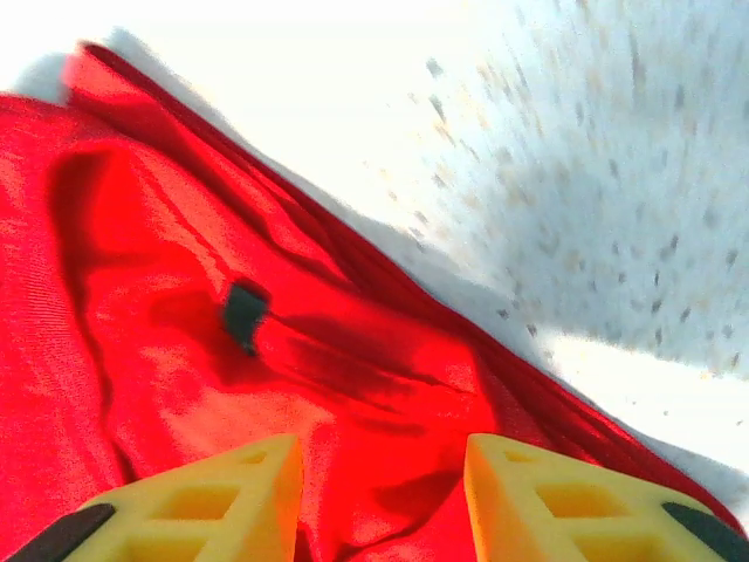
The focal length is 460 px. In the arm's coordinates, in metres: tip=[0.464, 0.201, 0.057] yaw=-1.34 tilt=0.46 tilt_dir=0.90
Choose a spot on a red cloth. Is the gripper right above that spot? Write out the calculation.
Red cloth: at (136, 213)
Spot straight below the gripper: (416, 403)
Gap right in the picture ≈ -0.090 m
Gap up in the picture ≈ 0.053 m
Picture right, in the arm's axes = (cos(yaw), sin(yaw)) = (cos(-1.34), sin(-1.34)) = (0.229, -0.973)
Picture up, in the arm's axes = (-sin(yaw), cos(yaw)) = (0.973, 0.229)
Move = gap right × picture right + gap up × picture up = -0.090 × (0.229, -0.973) + 0.053 × (0.973, 0.229) = (0.031, 0.100) m
New position = tip + move = (0.464, 0.201) + (0.031, 0.100) = (0.495, 0.301) m
Length of the move = √(0.031² + 0.100²) = 0.105 m
Lined up (within 0.02 m)? 0.105 ≥ 0.02, so no
